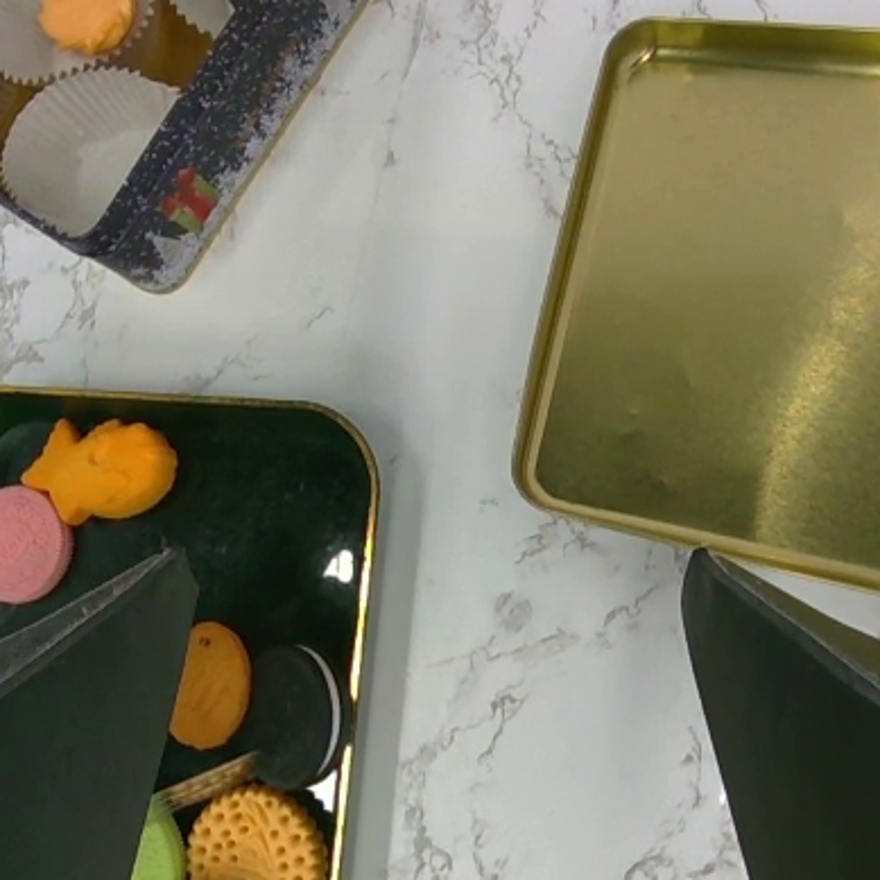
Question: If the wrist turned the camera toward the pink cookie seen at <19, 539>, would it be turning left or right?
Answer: left

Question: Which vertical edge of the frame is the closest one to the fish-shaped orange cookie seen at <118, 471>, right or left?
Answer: left

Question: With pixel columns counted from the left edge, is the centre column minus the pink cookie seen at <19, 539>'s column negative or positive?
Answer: positive

